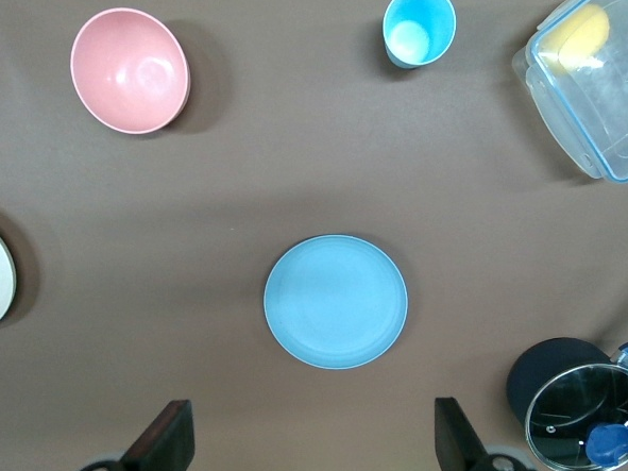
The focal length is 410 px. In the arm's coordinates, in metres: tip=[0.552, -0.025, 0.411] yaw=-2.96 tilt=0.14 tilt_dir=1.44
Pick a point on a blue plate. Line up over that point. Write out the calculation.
Blue plate: pixel (336, 301)
Going straight down, the gripper lands at: (344, 224)
Gap right in the picture: about -0.012 m
Gap up in the picture: about -0.111 m
Picture right, in the arm's axes = (cos(yaw), sin(yaw)) = (cos(-2.96), sin(-2.96)) = (-0.984, -0.181)
Picture up, in the arm's axes = (-sin(yaw), cos(yaw)) = (0.181, -0.984)
Move = gap right * picture right + gap up * picture up = -0.012 * (-0.984, -0.181) + (-0.111) * (0.181, -0.984) = (-0.008, 0.111) m
New position = tip + move = (0.552, -0.025) + (-0.008, 0.111) = (0.544, 0.086) m
Length of the move = sqrt((-0.008)^2 + 0.111^2) = 0.111 m
Lined up already (within 0.02 m)? 0.111 >= 0.02, so no
